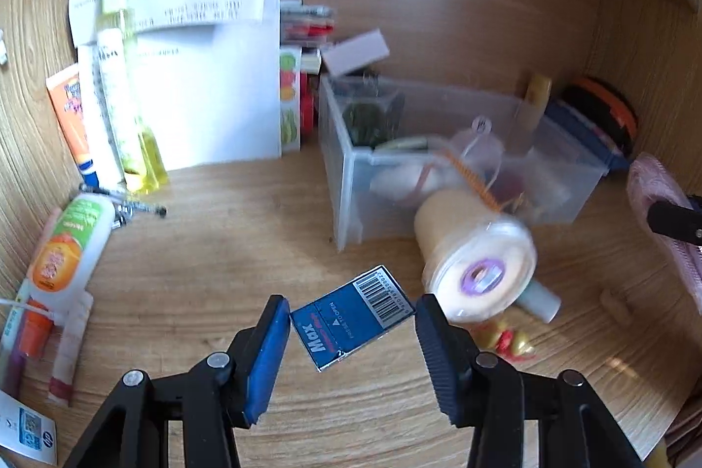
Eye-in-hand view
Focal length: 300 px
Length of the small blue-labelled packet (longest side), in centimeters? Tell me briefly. From one end to the other, the small blue-labelled packet is roughly 4.6 centimetres.
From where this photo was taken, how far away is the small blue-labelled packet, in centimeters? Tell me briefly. The estimated depth of the small blue-labelled packet from the camera is 12.0 centimetres.
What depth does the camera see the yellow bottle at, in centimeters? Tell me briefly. In camera coordinates, the yellow bottle has a depth of 21.5 centimetres.
